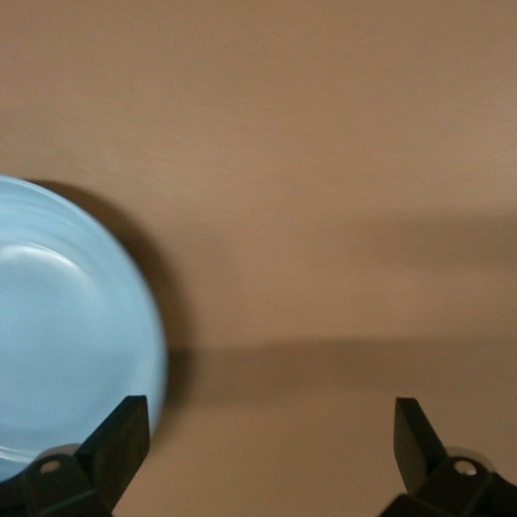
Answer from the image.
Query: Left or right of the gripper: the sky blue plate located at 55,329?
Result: left
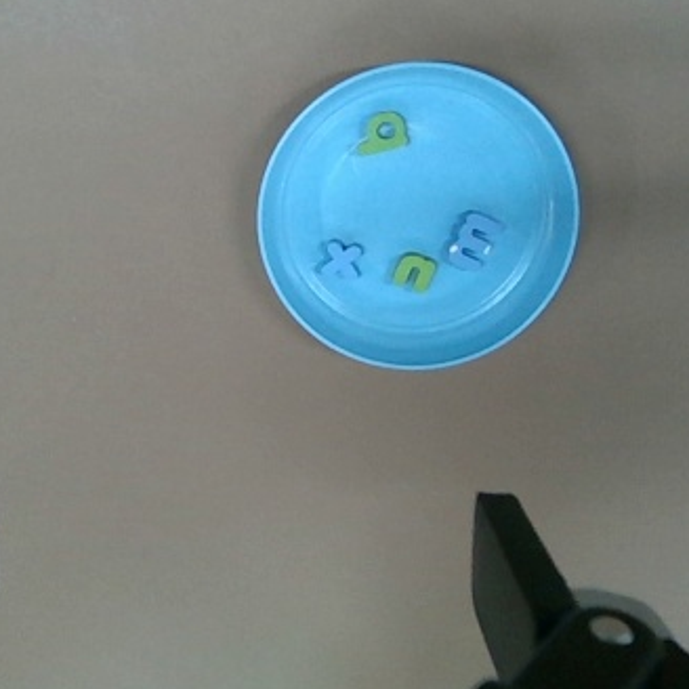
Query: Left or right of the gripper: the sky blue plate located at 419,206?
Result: right
